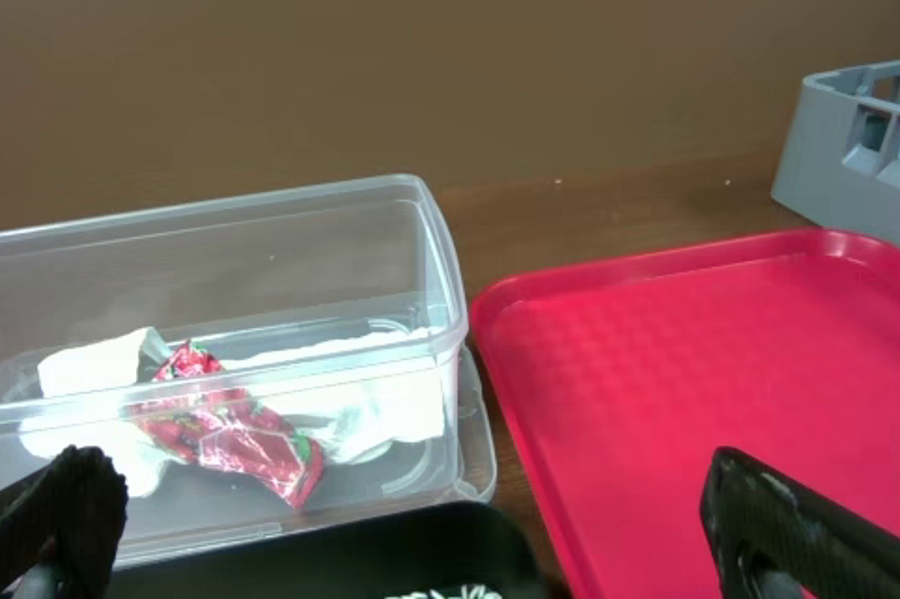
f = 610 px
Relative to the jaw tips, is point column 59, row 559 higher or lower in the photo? Lower.
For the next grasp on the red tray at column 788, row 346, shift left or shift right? Right.
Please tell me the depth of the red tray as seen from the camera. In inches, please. Roughly 14.1 inches.
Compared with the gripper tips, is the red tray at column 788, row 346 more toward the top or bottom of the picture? Top.
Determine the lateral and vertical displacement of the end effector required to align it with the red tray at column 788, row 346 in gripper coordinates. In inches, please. 8.8 inches to the right / 5.0 inches down.
